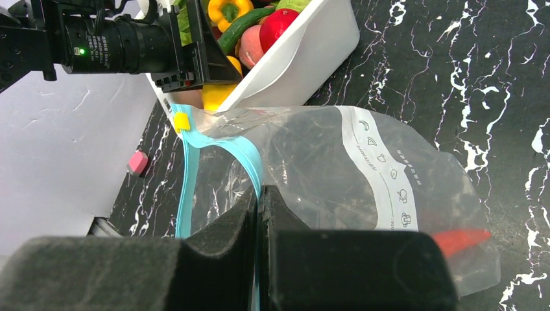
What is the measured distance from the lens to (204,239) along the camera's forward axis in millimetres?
78

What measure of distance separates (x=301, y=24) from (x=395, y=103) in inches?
6.64

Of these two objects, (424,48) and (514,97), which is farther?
(424,48)

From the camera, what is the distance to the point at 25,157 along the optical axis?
58.3 cm

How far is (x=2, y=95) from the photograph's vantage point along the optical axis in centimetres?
53.5

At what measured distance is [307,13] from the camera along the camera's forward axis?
0.326 meters

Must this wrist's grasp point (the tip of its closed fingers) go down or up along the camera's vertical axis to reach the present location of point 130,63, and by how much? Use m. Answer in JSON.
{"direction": "up", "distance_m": 0.122}

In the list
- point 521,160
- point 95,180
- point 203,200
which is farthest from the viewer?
point 95,180

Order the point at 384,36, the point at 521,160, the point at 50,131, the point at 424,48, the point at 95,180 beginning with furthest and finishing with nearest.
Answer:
the point at 95,180 > the point at 50,131 > the point at 384,36 > the point at 424,48 > the point at 521,160

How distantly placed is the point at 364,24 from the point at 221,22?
0.771 feet

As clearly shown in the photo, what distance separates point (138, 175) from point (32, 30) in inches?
18.75

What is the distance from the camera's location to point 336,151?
0.229 metres

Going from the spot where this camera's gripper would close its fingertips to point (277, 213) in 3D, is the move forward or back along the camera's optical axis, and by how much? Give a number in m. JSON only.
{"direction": "back", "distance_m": 0.047}

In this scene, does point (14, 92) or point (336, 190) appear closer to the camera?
point (336, 190)

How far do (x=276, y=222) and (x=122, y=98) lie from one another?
74.3 centimetres

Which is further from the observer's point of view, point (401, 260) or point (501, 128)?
point (501, 128)

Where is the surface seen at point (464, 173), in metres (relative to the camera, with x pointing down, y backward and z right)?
(0.018, -0.319, 0.217)

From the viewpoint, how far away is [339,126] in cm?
23.1

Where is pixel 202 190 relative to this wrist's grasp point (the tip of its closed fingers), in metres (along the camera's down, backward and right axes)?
(0.007, -0.066, -0.047)

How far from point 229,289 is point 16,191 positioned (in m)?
0.749

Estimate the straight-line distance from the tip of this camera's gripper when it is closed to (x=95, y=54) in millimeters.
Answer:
248

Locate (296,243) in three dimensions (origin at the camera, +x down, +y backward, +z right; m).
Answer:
(0.011, -0.038, 0.003)

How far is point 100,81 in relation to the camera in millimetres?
659

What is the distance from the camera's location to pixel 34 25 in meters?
0.247

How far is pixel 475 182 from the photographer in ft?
1.024

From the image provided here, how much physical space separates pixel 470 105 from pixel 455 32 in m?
0.112

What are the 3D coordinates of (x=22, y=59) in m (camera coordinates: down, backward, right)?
(-0.085, -0.241, -0.219)
